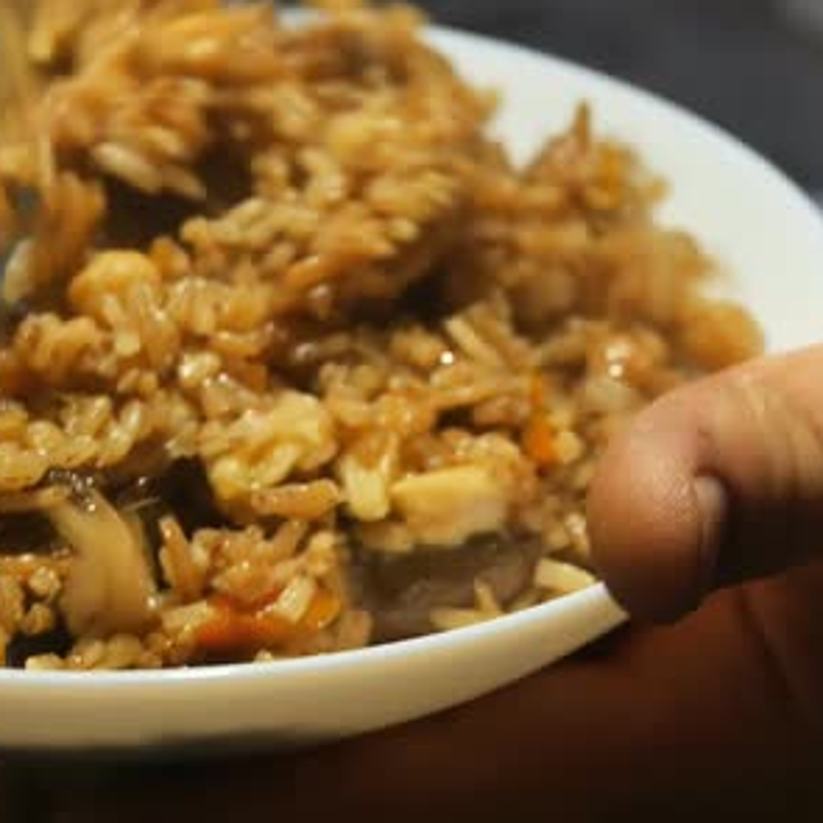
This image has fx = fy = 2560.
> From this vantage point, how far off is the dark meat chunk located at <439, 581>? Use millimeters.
around 327 mm
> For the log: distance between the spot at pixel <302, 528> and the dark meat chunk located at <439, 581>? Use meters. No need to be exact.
around 0.02 m
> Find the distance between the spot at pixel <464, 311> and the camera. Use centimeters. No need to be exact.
around 37 cm
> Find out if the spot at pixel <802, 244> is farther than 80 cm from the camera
nope
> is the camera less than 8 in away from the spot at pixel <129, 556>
nope
